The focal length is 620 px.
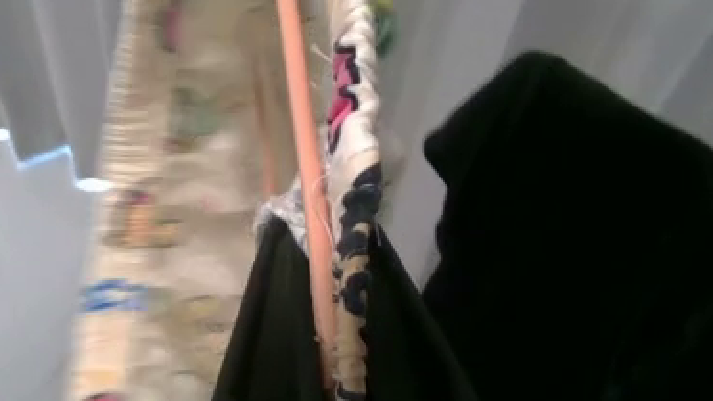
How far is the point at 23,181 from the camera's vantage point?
4.670 feet

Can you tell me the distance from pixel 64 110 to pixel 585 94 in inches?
48.67

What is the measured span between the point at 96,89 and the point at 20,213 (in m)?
0.386

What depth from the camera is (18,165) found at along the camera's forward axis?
1.448 meters

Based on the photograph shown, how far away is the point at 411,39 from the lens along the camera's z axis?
35.82 inches

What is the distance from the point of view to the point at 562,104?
0.344m

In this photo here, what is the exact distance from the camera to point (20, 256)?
1.286 meters

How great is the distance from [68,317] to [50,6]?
0.614 metres

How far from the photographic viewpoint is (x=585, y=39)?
806 millimetres

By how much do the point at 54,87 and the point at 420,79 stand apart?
80.3 cm

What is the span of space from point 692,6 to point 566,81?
489mm

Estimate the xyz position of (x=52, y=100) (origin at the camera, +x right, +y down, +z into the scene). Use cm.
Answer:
(-68.7, -22.8, 134.1)

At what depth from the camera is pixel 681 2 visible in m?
0.742

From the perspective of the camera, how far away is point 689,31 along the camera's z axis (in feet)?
2.487

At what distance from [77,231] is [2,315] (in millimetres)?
254

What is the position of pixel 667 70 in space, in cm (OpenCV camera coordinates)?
(35.8, -15.0, 79.1)

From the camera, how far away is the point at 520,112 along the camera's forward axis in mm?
364

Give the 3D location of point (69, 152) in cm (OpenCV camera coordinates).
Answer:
(-71.8, -12.2, 148.6)
